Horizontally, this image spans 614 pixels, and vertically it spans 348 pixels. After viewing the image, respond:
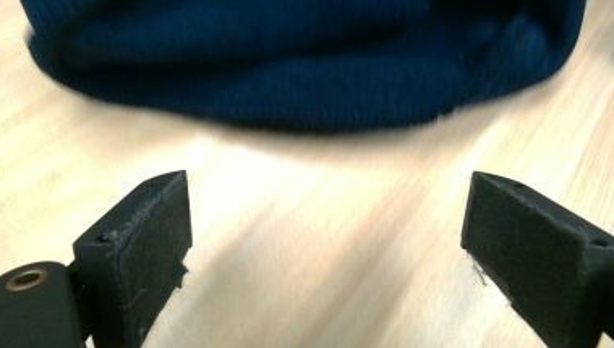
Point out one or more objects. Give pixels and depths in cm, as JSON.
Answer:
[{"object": "cloth", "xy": [302, 47], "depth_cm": 14.9}]

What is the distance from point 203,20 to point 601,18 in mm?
204

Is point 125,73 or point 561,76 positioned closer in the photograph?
point 125,73

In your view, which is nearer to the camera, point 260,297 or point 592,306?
point 592,306

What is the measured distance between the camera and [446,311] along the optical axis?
0.118 metres

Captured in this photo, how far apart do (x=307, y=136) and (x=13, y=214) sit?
109mm

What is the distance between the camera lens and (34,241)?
11.5 centimetres

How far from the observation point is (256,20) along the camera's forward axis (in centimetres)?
13.7

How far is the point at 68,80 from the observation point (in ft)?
0.462

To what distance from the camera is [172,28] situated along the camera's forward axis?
0.433 ft

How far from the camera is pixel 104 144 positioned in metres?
0.132

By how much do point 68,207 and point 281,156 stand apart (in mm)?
78

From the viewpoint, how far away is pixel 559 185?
142mm

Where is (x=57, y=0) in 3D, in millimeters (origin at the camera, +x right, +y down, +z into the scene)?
(-88, -61, 119)

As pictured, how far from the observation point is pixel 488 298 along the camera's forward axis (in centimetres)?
12.1

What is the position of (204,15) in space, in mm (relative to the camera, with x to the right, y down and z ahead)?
(-39, -62, 133)

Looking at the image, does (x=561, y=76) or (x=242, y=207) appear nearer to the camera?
(x=242, y=207)

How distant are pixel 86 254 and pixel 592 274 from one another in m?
0.091
